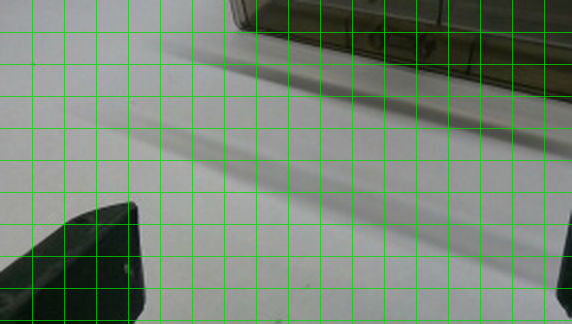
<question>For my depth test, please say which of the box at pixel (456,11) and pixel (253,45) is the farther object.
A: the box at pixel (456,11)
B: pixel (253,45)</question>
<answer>B</answer>
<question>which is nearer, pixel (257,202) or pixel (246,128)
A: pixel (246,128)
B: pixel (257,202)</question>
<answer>B</answer>
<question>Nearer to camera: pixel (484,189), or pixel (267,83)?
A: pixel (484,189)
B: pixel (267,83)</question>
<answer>A</answer>
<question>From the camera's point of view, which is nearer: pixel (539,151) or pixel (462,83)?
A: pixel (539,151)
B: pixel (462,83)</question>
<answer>A</answer>
